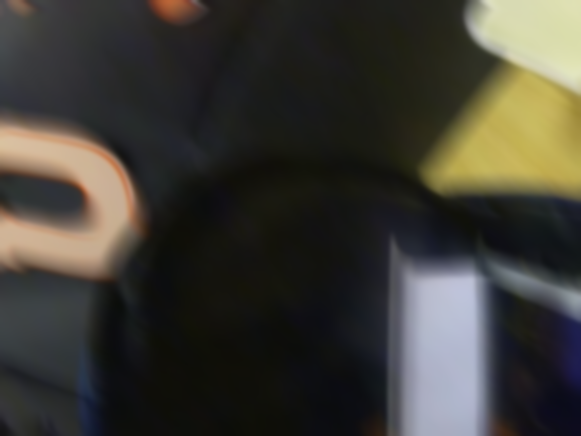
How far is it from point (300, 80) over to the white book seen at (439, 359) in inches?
14.0
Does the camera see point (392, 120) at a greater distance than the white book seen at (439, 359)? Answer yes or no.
yes
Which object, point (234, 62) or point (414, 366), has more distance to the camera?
point (234, 62)
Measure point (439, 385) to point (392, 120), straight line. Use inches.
15.8
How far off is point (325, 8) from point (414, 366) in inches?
14.7
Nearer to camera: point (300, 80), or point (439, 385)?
point (439, 385)
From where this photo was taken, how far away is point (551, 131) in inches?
12.3
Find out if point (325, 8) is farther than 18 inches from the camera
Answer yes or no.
no
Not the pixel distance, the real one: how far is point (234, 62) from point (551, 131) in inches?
13.6
